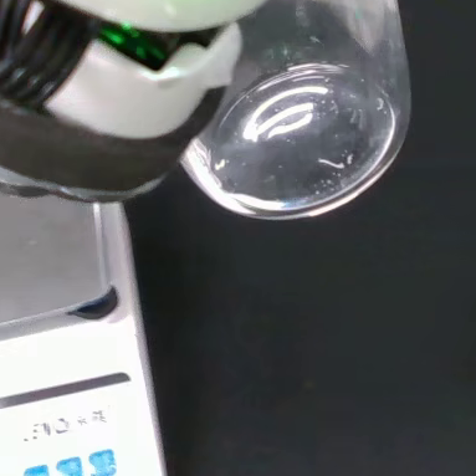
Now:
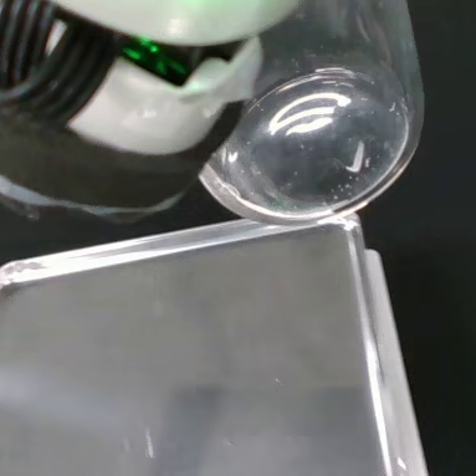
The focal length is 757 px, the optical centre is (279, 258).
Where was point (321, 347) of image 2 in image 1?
[65, 222]
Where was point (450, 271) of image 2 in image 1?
[170, 195]
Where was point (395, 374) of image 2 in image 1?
[115, 237]
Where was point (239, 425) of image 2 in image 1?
[5, 267]
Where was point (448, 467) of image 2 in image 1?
[156, 309]
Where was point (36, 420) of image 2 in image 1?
out of view
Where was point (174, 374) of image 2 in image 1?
out of view
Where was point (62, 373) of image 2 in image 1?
out of view
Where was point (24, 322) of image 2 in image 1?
out of view
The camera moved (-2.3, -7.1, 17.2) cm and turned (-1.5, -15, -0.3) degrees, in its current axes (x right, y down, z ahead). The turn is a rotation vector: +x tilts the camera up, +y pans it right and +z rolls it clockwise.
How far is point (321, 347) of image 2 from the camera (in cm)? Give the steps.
Same point in image 1: (65, 222)
Lens distortion: small
Without the rotation = (65, 222) rotated by (1.5, 15, 0.3) degrees = (269, 203)
Shift in y = 203 - 347 = -144 px
Pixels from centre = 203 - 258 = -55 px
Depth = (focal length * move down - pixels from centre * move ahead) / shift = (757 * (-7.1) - (-55) * 17.2) / (-144) = (-5374.7 - (-946)) / (-144) = -4428.7 / (-144) = 30.8 cm
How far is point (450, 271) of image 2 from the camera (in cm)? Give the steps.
Same point in image 1: (170, 195)
Lens distortion: small
Without the rotation = (170, 195) rotated by (1.5, 15, 0.3) degrees = (370, 175)
Shift in y = 175 - 271 = -96 px
Pixels from centre = 175 - 258 = -83 px
Depth = (focal length * move down - pixels from centre * move ahead) / shift = (757 * (-7.1) - (-83) * 17.2) / (-96) = (-5374.7 - (-1427.6)) / (-96) = -3947.1 / (-96) = 41.1 cm
